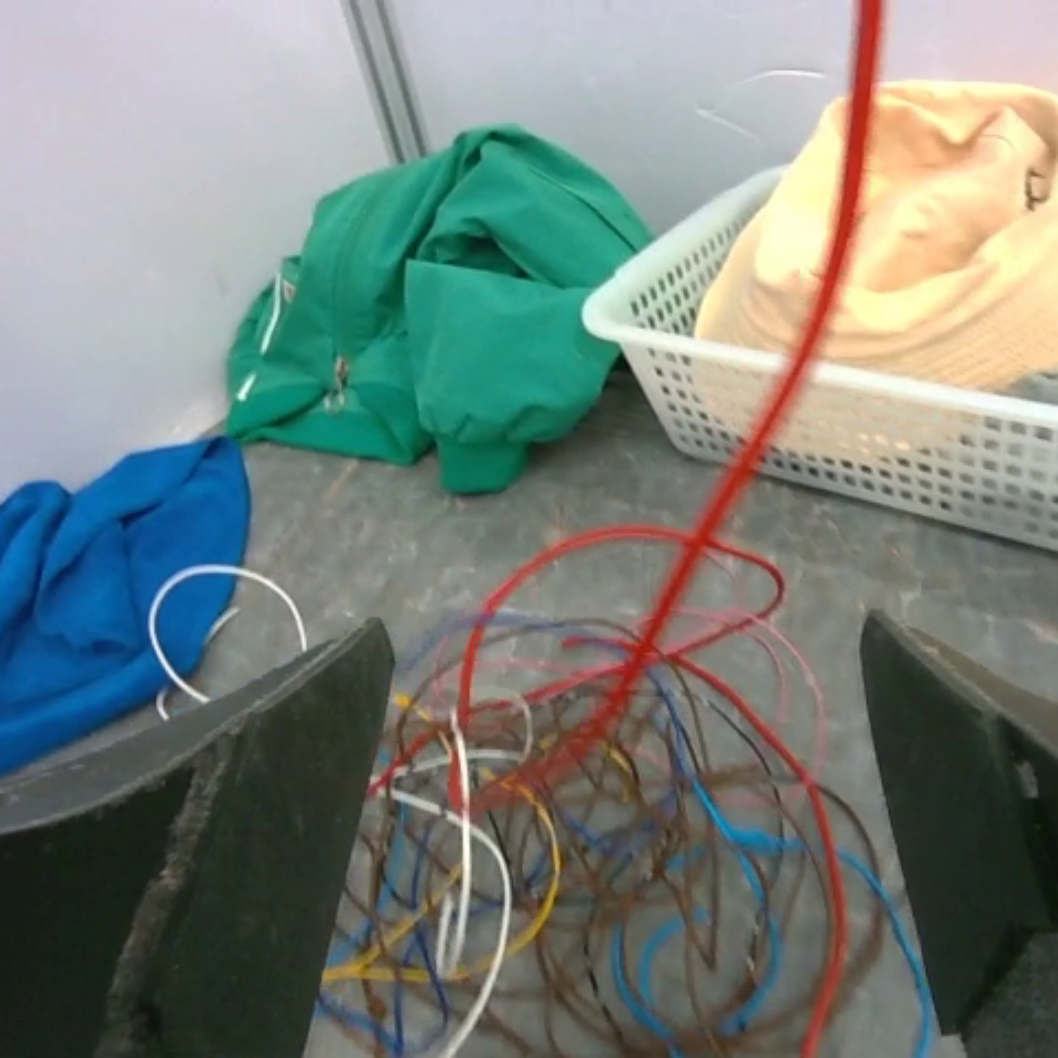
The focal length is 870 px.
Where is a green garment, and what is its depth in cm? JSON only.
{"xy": [419, 329], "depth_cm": 50.9}
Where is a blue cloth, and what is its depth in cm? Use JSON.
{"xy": [34, 605], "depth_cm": 48.9}
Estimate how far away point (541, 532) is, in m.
0.500
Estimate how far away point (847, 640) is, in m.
0.407
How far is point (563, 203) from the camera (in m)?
0.548
